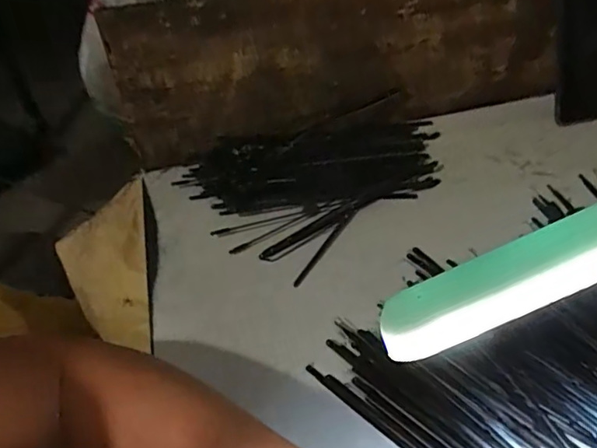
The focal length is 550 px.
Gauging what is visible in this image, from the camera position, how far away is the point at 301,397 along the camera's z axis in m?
0.37

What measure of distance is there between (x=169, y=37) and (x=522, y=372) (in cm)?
40.2

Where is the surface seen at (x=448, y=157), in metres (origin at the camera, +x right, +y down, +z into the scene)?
(0.147, -0.065, 0.547)

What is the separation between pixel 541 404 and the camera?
349mm

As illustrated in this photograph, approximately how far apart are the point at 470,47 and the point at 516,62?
0.197ft

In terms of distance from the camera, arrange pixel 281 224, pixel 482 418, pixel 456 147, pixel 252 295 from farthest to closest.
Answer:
pixel 456 147 → pixel 281 224 → pixel 252 295 → pixel 482 418

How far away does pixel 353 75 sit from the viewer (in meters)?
0.56

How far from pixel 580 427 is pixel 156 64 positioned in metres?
0.45

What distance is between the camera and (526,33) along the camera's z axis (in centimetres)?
57.6

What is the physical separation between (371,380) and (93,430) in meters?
0.18

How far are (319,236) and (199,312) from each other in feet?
0.40

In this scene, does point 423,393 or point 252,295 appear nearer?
point 423,393

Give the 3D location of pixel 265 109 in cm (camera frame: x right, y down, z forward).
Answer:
(-3.3, -11.5, 56.5)

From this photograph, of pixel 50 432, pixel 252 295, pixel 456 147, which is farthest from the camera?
pixel 456 147

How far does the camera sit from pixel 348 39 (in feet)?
1.77

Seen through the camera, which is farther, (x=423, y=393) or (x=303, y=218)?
(x=303, y=218)

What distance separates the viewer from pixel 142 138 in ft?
1.80

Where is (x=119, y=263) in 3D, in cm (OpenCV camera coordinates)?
(-26.3, 5.8, 81.9)

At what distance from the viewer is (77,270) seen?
84.2cm

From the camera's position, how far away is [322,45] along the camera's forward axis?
0.54 metres

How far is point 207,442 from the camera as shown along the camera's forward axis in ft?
0.87

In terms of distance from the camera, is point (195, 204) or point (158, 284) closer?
point (158, 284)

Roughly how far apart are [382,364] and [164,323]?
171 millimetres
